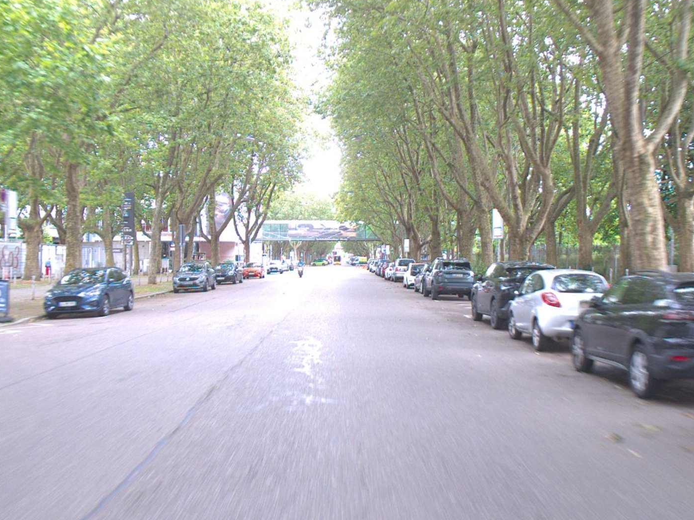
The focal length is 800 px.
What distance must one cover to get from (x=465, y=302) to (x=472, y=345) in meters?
14.8

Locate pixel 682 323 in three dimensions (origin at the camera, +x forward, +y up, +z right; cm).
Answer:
(915, -69, 386)

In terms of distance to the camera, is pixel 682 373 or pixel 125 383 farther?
pixel 125 383

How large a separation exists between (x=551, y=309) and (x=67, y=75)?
661 inches

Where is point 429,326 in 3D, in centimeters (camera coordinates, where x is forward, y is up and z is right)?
(2057, -162, 211)

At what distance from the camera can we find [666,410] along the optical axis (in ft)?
29.2

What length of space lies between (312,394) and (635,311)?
4.32m

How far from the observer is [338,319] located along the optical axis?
2191cm

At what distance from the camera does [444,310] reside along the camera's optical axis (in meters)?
26.8

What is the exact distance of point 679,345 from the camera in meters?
8.93

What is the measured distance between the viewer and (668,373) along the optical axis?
9.27 meters

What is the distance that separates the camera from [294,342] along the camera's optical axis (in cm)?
1543

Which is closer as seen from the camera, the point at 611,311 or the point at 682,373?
the point at 682,373

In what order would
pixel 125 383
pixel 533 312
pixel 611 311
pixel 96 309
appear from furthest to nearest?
1. pixel 96 309
2. pixel 533 312
3. pixel 611 311
4. pixel 125 383

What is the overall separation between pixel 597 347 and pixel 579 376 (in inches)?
19.3

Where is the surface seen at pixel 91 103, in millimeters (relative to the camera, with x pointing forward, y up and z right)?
(24565, 4539, -7791)

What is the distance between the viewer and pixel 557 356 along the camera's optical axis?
564 inches

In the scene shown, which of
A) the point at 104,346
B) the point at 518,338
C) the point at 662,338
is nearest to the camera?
the point at 662,338

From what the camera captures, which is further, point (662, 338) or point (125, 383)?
point (125, 383)

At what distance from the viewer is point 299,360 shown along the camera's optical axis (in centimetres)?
1291

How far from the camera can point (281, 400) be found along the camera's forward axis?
901 cm

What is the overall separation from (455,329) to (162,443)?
13.4 m

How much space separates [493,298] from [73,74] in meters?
13.0
